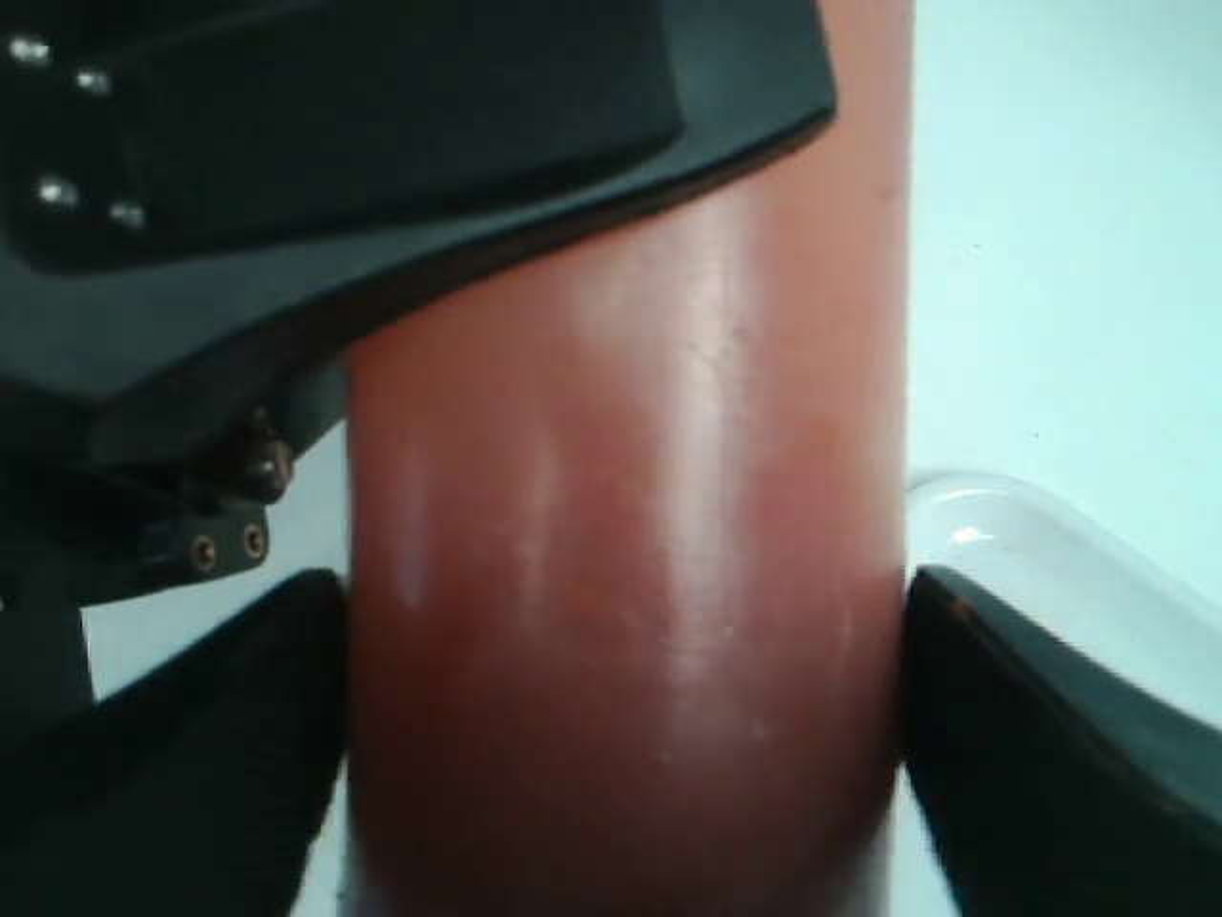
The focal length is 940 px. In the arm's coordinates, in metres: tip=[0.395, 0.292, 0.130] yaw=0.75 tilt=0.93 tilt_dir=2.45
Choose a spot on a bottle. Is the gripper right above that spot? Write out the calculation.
Bottle: at (631, 572)
Going straight down, the gripper lands at: (622, 683)
Error right in the picture ≈ 0.007 m
Error up in the picture ≈ -0.004 m
Picture right, in the arm's axes = (cos(yaw), sin(yaw)) = (cos(0.75), sin(0.75)) = (0.732, 0.682)
Picture up, in the arm's axes = (-sin(yaw), cos(yaw)) = (-0.682, 0.732)
Move = error right × picture right + error up × picture up = 0.007 × (0.732, 0.682) + (-0.004) × (-0.682, 0.732) = (0.008, 0.002) m
New position = tip + move = (0.395, 0.292) + (0.008, 0.002) = (0.403, 0.294) m
Distance to move = √(0.008² + 0.002²) = 0.008 m
Lined up (within 0.02 m)? 0.008 < 0.02, so yes
